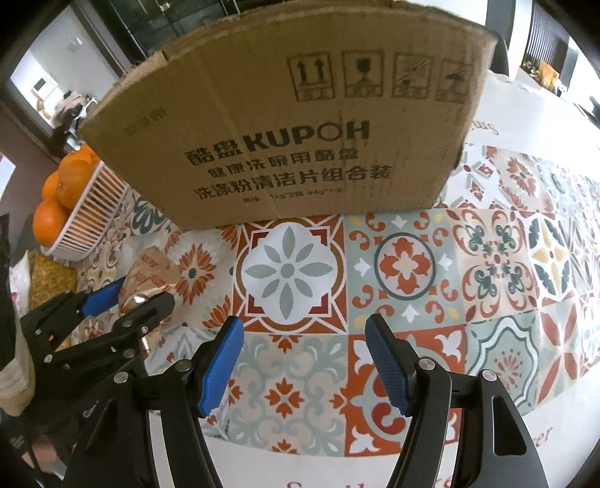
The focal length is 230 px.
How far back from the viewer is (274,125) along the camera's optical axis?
99 mm

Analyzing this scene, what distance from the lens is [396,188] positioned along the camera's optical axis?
5.68 inches

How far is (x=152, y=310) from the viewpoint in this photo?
0.410ft

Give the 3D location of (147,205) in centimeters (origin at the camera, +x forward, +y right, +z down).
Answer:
(24.8, -20.5, -7.0)

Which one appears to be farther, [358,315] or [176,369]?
[358,315]

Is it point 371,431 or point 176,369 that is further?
point 371,431

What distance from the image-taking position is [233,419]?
147 mm

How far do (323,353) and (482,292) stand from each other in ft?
0.448

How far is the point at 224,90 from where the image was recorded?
0.077 meters

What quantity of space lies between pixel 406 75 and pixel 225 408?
0.241m

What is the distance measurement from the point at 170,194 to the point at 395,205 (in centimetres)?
17.1

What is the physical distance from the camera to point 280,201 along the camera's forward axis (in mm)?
165

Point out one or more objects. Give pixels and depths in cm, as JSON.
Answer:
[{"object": "cardboard box", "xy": [285, 131], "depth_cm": 10.3}]

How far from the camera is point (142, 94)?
6.7cm

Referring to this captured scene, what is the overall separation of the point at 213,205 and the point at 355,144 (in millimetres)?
113

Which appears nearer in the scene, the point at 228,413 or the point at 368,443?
the point at 368,443

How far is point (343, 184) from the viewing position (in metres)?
0.144

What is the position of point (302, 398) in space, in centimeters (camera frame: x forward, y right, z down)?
(14.6, -0.1, 10.2)
